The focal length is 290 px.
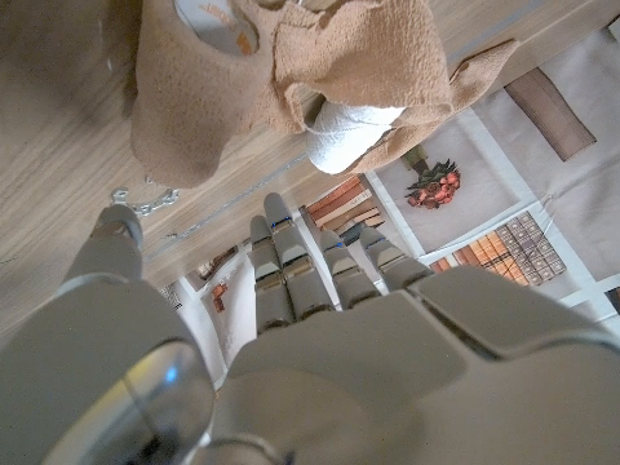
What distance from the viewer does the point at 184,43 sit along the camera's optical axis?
9.5 cm

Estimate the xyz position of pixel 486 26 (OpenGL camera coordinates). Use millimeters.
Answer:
(160, 175, -294)

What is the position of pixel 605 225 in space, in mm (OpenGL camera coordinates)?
(451, 9, -511)

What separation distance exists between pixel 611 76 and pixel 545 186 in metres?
0.168

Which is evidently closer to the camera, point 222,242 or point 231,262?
point 222,242

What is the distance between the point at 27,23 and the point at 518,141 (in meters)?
0.635

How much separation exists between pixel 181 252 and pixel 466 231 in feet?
1.668

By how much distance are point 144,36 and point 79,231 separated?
207 millimetres

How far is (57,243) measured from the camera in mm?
230

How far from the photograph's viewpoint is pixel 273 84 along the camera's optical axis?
0.591ft

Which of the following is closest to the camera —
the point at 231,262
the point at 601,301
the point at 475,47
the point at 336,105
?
the point at 336,105

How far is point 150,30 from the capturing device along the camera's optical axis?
9.8 centimetres

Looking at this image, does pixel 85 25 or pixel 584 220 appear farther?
pixel 584 220

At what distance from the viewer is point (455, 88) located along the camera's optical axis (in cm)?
38.0

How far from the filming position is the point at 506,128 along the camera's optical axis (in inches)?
21.34

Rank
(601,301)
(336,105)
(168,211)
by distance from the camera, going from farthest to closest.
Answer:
(601,301)
(168,211)
(336,105)

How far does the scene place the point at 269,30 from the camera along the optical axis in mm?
148

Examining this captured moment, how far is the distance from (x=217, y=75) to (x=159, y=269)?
488mm

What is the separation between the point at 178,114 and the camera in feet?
0.364

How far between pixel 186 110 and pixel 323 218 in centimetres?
51.4

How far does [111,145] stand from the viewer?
163 millimetres

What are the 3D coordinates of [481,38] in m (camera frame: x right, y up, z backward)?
(0.164, 0.174, -0.310)
